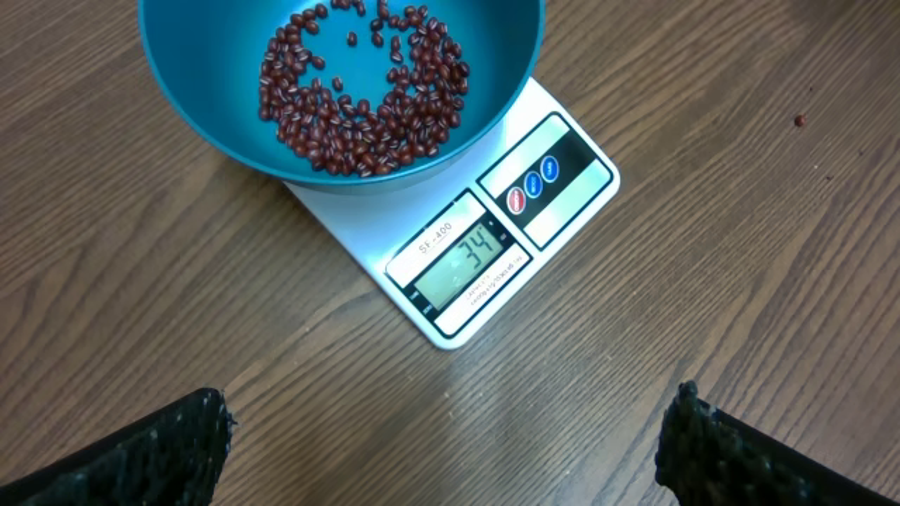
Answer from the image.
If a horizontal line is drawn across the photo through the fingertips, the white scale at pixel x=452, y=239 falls above it.
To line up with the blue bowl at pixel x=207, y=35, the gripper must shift left.
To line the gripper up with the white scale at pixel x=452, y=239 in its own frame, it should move 0.1 cm right and 3.4 cm down.
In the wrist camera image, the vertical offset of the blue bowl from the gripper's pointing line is 7.1 cm up.
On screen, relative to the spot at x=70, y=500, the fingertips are higher.
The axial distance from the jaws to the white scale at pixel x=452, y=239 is 16.4 cm.
